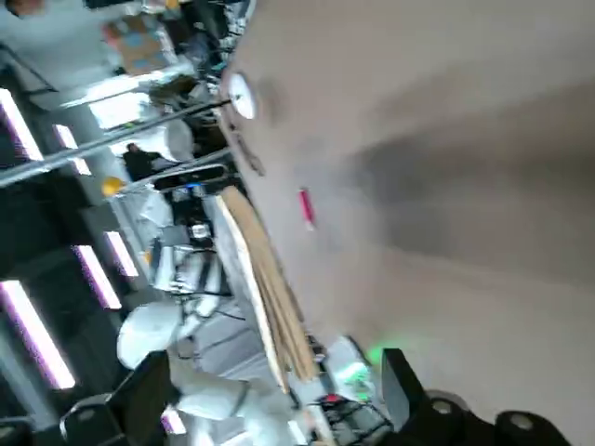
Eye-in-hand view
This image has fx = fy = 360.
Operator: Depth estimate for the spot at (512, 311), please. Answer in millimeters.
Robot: 441 mm
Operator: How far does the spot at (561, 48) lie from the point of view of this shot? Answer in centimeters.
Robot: 27.7 cm
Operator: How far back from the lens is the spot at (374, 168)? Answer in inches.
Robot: 23.7 in
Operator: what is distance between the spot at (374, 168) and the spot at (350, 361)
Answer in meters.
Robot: 0.701 m
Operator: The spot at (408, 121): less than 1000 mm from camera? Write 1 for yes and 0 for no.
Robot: 1
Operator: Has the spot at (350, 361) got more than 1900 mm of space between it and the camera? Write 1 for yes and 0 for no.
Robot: 0
